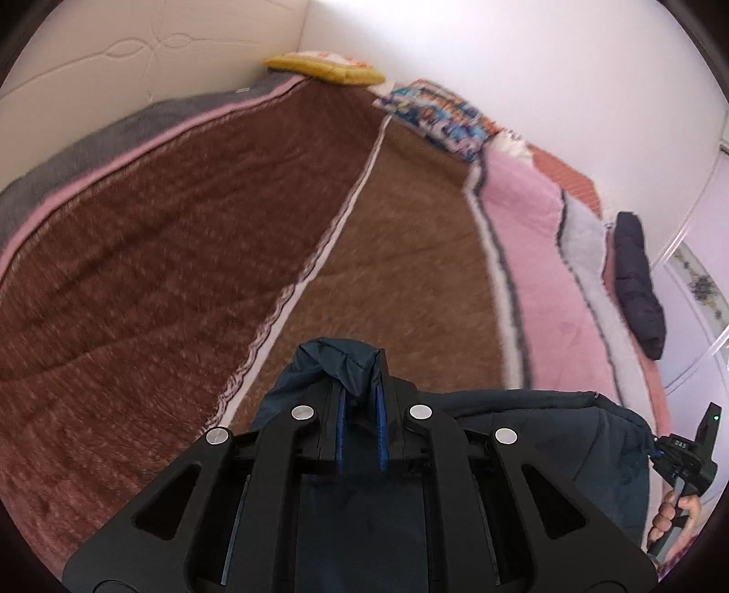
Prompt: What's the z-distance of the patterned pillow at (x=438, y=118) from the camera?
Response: 73.0 centimeters.

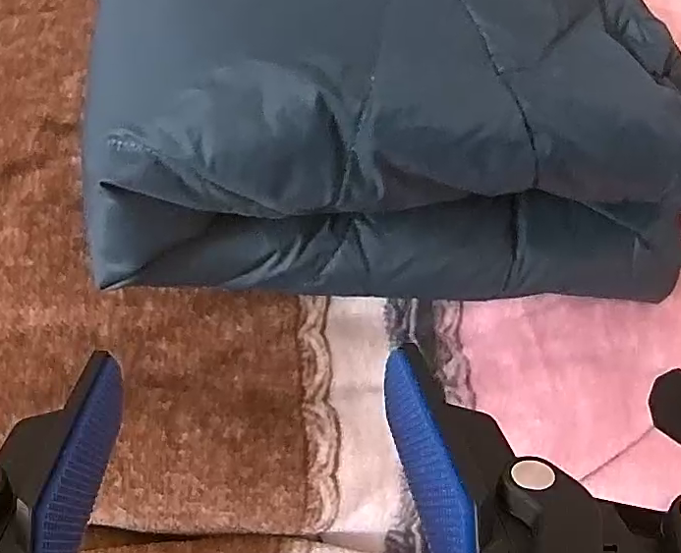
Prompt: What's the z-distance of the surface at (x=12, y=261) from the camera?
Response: 21.1 centimeters.

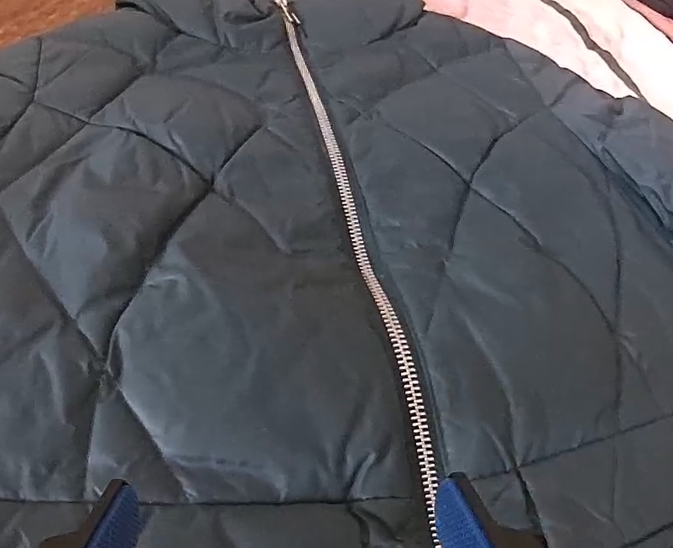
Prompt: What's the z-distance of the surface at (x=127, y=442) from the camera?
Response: 15.2 centimeters.

